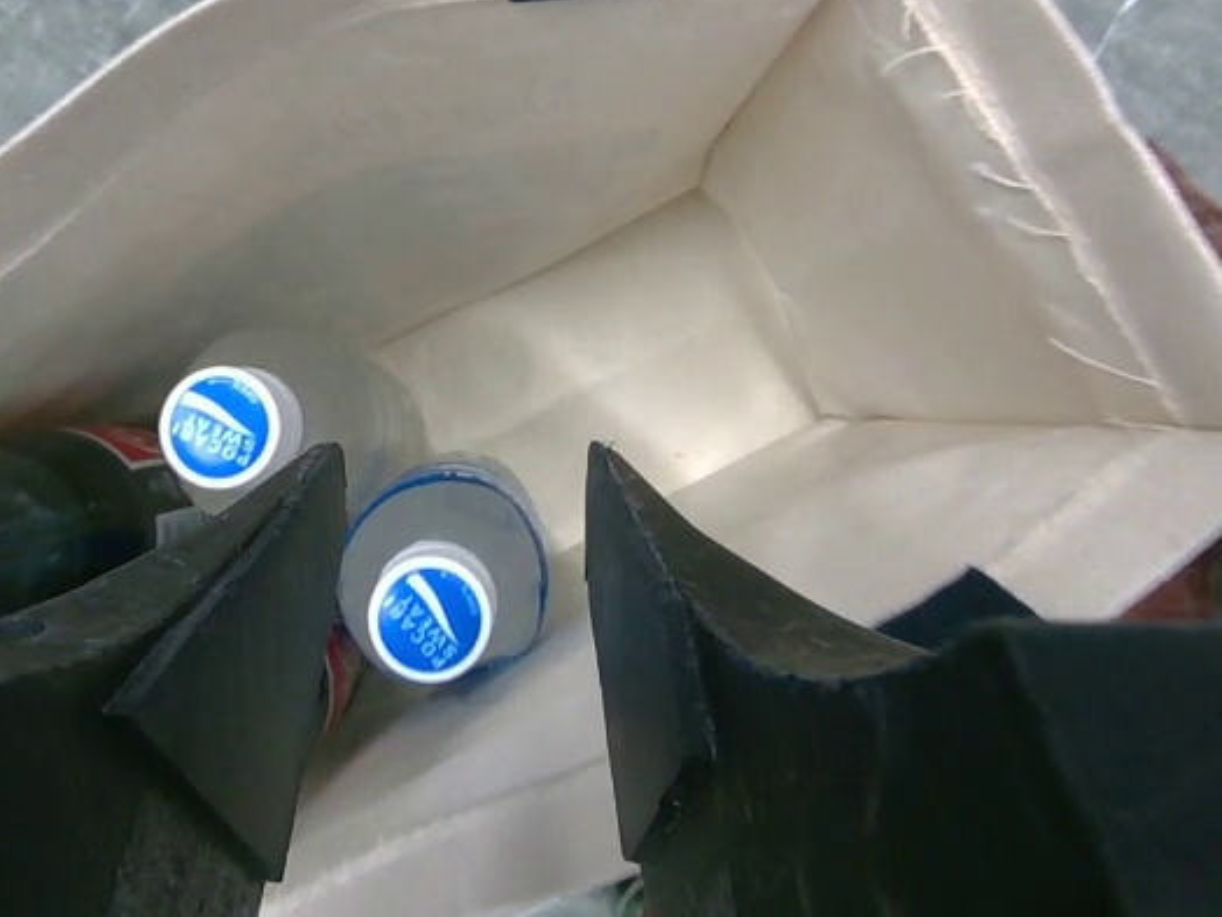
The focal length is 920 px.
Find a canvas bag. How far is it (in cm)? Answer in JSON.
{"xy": [805, 222], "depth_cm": 32.5}
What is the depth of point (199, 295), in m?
0.291
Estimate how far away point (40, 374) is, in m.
0.249
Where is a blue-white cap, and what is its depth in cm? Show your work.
Pixel: (432, 612)
Opposite edges: (431, 542), (431, 682)
Size in pixels = 682 − 542 = 140 px
True size ≈ 3.2 cm
Distance = focal length × true size / size in pixels = 920 × 3.2 / 140 = 21.0 cm
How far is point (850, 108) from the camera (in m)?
0.251
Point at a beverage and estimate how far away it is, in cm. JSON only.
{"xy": [441, 565], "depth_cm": 21.6}
